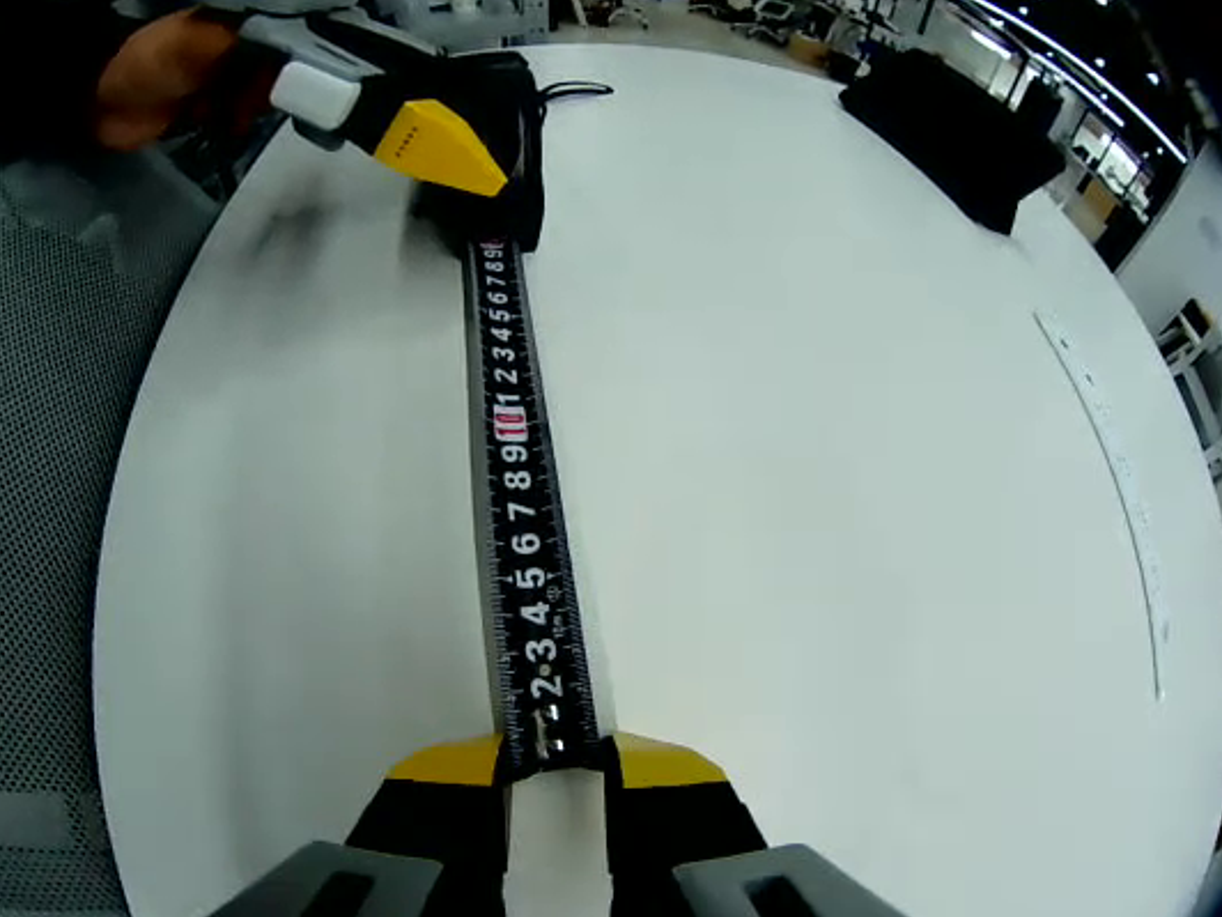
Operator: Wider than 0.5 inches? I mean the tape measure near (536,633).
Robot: Yep.
